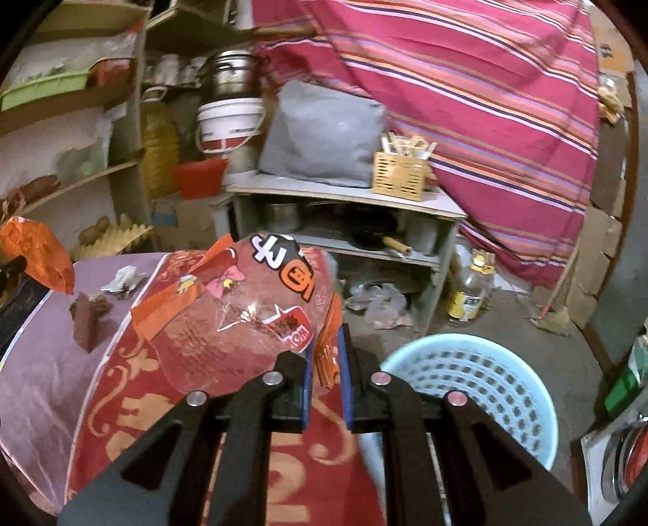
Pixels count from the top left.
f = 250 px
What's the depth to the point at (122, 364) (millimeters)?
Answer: Its depth is about 232 millimeters.
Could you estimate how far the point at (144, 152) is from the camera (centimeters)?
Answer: It's roughly 63.3 centimeters from the lens.
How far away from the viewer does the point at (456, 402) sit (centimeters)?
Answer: 6.0 centimeters, roughly.
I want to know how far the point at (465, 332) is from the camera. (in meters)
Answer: I'd say 0.971 meters.
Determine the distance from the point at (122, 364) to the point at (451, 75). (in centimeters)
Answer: About 131.7 centimeters.
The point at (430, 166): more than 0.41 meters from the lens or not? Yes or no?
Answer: Yes
